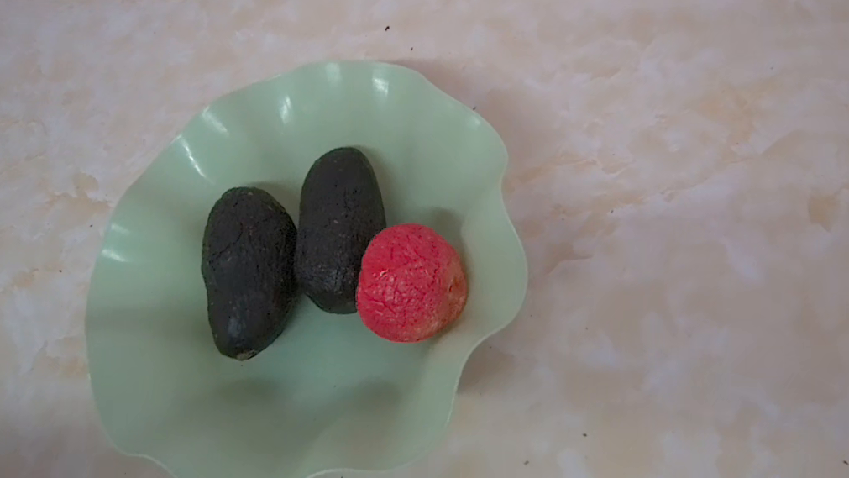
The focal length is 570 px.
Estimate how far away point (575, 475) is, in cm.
27.0
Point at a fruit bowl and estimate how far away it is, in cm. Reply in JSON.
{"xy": [341, 401], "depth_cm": 29.8}
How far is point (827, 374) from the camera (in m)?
0.270
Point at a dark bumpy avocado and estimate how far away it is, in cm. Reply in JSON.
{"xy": [341, 202], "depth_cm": 30.3}
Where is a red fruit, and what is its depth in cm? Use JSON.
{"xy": [414, 282], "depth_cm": 26.2}
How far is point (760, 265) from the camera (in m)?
0.298
